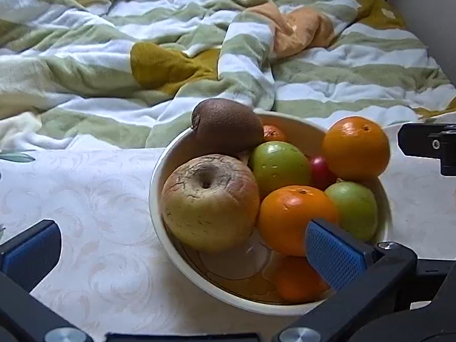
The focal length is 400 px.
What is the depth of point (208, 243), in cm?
25.9
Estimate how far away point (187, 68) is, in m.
0.712
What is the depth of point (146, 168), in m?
0.358
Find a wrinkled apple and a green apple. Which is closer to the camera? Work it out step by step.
Wrinkled apple: at (210, 200), depth ≈ 25.5 cm
Green apple: at (279, 167), depth ≈ 29.5 cm
Compare the depths: 25.5 < 29.5
Closer to the camera: wrinkled apple
